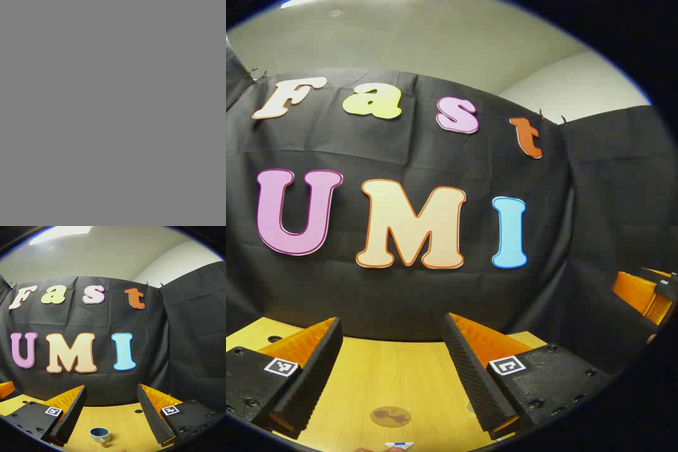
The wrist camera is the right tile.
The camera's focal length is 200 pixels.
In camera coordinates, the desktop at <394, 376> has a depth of 37 cm.
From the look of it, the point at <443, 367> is 45 cm from the camera.
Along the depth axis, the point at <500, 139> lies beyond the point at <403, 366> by 36 cm.
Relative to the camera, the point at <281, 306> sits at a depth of 41 cm.
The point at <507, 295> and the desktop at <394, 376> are 49 cm apart.
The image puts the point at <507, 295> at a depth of 70 cm.
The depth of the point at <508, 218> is 70 cm.
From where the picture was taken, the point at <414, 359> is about 47 cm away.
